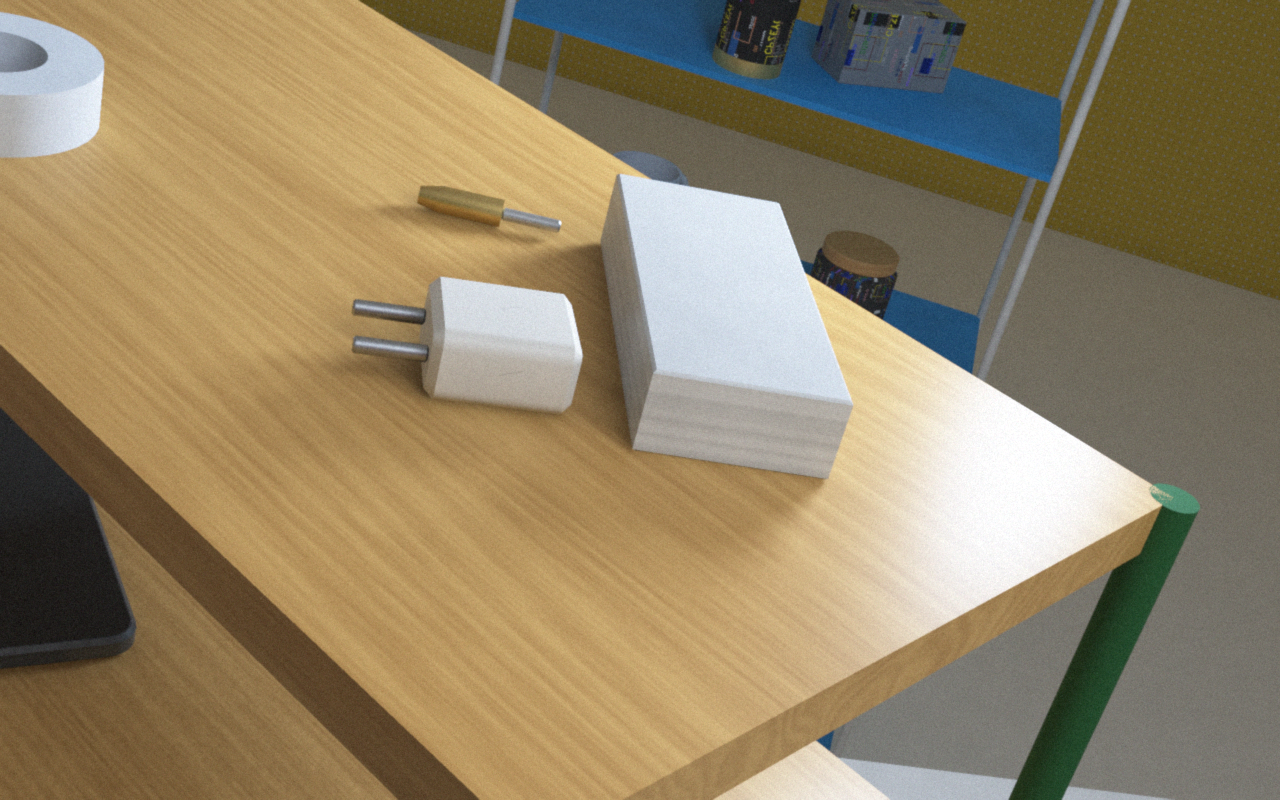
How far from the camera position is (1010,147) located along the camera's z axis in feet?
5.56

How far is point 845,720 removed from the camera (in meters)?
0.39

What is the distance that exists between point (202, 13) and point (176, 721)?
0.25 m

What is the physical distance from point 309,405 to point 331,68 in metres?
0.22

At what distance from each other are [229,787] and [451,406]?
156 millimetres

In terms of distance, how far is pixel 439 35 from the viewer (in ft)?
13.09

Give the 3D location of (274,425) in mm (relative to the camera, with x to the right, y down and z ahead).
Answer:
(-85, 6, 407)

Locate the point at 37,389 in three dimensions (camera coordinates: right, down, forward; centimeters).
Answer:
(-13.9, -0.2, 40.1)

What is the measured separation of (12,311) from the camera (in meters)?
0.42

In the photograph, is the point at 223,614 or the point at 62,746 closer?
the point at 223,614

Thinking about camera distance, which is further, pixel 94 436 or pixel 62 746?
pixel 62 746

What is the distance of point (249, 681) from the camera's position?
552 millimetres

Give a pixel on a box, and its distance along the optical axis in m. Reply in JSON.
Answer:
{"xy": [719, 331], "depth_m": 0.449}

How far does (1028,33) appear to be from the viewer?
368.4cm

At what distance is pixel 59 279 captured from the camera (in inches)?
17.37

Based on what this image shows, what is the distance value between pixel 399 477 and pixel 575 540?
4.3 cm

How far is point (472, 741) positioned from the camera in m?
0.33
